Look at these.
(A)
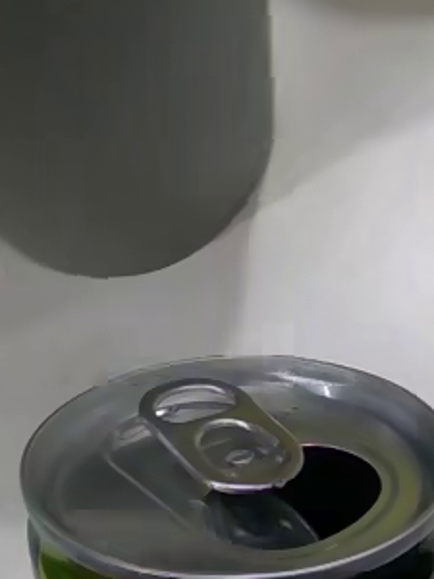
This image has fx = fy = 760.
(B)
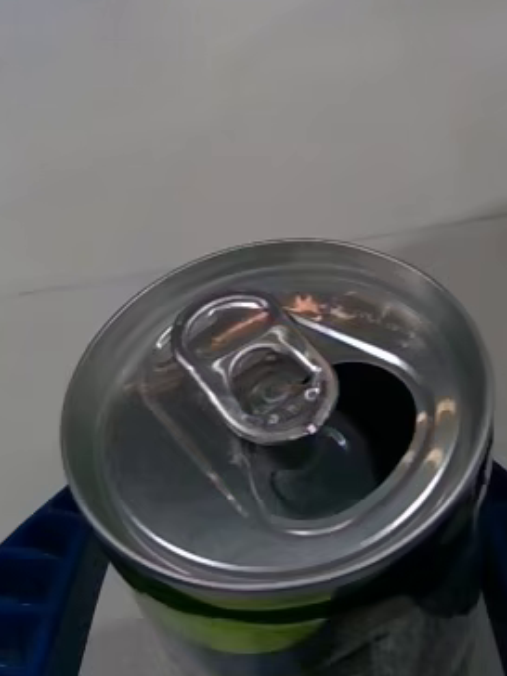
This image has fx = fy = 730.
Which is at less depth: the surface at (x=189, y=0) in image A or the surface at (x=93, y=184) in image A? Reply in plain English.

Out of the surface at (x=189, y=0) in image A and the surface at (x=93, y=184) in image A, closest to the camera is the surface at (x=189, y=0) in image A.

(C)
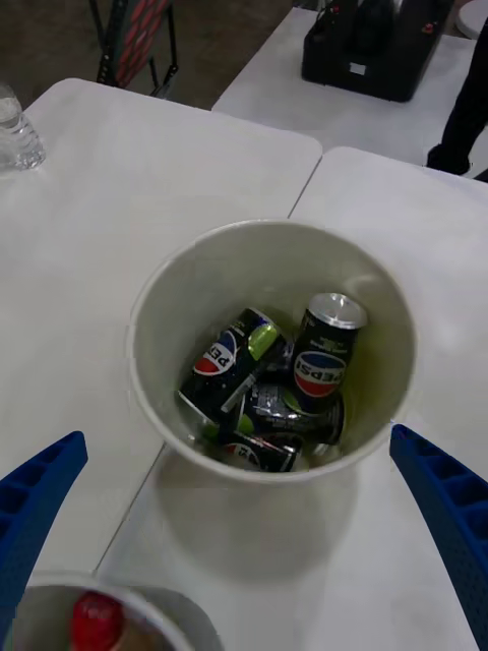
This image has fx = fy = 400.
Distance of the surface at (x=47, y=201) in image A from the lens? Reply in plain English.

The surface at (x=47, y=201) in image A lies at roughly 28.1 cm from the camera.

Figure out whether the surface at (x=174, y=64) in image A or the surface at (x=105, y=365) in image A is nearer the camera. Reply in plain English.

Of the surface at (x=105, y=365) in image A and the surface at (x=174, y=64) in image A, the one in front from the camera's view is the surface at (x=174, y=64) in image A.

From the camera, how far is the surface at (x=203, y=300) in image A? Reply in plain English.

The camera is separated from the surface at (x=203, y=300) in image A by 36.1 cm.

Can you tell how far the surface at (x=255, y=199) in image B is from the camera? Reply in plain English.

The estimated depth of the surface at (x=255, y=199) in image B from the camera is 28.8 cm.

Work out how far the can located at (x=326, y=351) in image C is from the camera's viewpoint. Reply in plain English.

From the lens, the can located at (x=326, y=351) in image C is about 32.8 cm away.

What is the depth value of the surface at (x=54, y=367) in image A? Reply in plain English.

The surface at (x=54, y=367) in image A lies at roughly 36.4 cm from the camera.

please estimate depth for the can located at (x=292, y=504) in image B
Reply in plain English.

The photo places the can located at (x=292, y=504) in image B at a depth of 9.2 cm.

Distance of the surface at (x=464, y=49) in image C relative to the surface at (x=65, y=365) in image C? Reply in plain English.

The estimated distance from the surface at (x=464, y=49) in image C to the surface at (x=65, y=365) in image C is 268.8 cm.

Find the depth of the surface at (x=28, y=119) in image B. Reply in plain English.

The estimated depth of the surface at (x=28, y=119) in image B from the camera is 35.8 cm.

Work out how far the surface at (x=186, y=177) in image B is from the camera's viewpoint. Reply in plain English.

Relative to the camera, the surface at (x=186, y=177) in image B sits at a depth of 30.6 cm.

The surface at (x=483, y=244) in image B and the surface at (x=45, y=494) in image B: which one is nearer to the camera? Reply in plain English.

Looking at the surface at (x=483, y=244) in image B and the surface at (x=45, y=494) in image B, what sits nearer the lens is the surface at (x=45, y=494) in image B.

